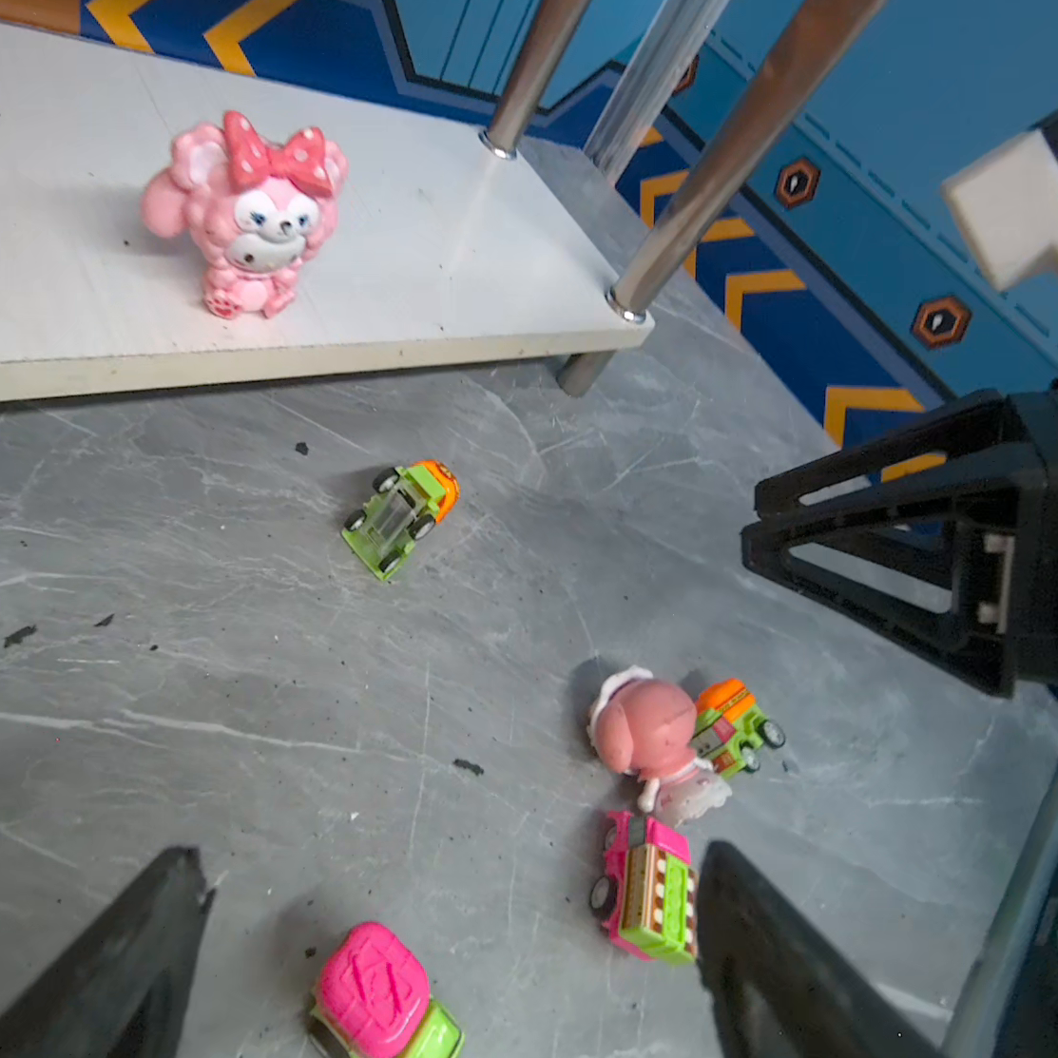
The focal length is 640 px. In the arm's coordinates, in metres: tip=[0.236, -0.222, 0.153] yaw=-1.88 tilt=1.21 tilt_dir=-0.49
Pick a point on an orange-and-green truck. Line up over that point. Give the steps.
Orange-and-green truck: pixel (736, 727)
Going straight down, the gripper lands at: (237, 999)
Error right in the picture ≈ 0.209 m
Error up in the picture ≈ 0.104 m
Picture right, in the arm's axes = (cos(yaw), sin(yaw)) = (cos(-1.88), sin(-1.88)) = (-0.304, -0.953)
Picture up, in the arm's axes = (-sin(yaw), cos(yaw)) = (0.953, -0.304)
Move = error right * picture right + error up * picture up = 0.209 * (-0.304, -0.953) + 0.104 * (0.953, -0.304) = (0.036, -0.231) m
Target = tip + move = (0.236, -0.222) + (0.036, -0.231) = (0.272, -0.453) m
Distance to move = sqrt(0.036^2 + (-0.231)^2) = 0.234 m
Already lined up (within 0.02 m)? 0.234 >= 0.02, so no
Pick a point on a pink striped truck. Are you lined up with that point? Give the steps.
Pink striped truck: pixel (645, 891)
Going straight down, the gripper lands at: (237, 999)
Error right in the picture ≈ 0.133 m
Error up in the picture ≈ 0.031 m
Picture right, in the arm's axes = (cos(yaw), sin(yaw)) = (cos(-1.88), sin(-1.88)) = (-0.304, -0.953)
Picture up, in the arm's axes = (-sin(yaw), cos(yaw)) = (0.953, -0.304)
Move = error right * picture right + error up * picture up = 0.133 * (-0.304, -0.953) + 0.031 * (0.953, -0.304) = (-0.011, -0.136) m
Target = tip + move = (0.236, -0.222) + (-0.011, -0.136) = (0.225, -0.358) m
Distance to move = sqrt((-0.011)^2 + (-0.136)^2) = 0.136 m
Lined up (within 0.02 m)? 0.136 >= 0.02, so no
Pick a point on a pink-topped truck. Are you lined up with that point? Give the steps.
Pink-topped truck: pixel (383, 1003)
Going straight down, the gripper lands at: (237, 999)
Error right in the picture ≈ 0.033 m
Error up in the picture ≈ -0.003 m
Picture right, in the arm's axes = (cos(yaw), sin(yaw)) = (cos(-1.88), sin(-1.88)) = (-0.304, -0.953)
Picture up, in the arm's axes = (-sin(yaw), cos(yaw)) = (0.953, -0.304)
Move = error right * picture right + error up * picture up = 0.033 * (-0.304, -0.953) + (-0.003) * (0.953, -0.304) = (-0.013, -0.031) m
Target = tip + move = (0.236, -0.222) + (-0.013, -0.031) = (0.223, -0.253) m
Distance to move = sqrt((-0.013)^2 + (-0.031)^2) = 0.034 m
Lined up (within 0.02 m)? 0.034 >= 0.02, so no
